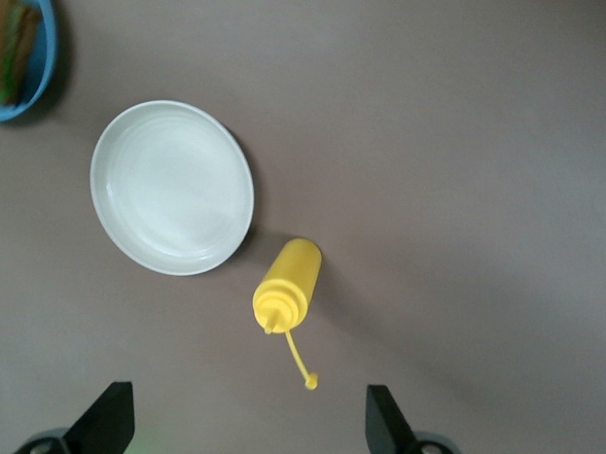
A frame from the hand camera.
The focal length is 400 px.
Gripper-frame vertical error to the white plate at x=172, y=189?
Up: 9.3 cm.
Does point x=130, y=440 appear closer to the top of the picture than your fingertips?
No.
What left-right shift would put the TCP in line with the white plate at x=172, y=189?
Left: 11.4 cm.
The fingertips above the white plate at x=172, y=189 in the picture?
No.
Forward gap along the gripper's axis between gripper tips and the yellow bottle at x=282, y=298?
16.3 cm.
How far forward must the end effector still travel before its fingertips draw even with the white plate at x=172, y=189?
32.4 cm.
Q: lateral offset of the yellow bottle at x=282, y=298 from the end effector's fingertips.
Right: 1.5 cm.
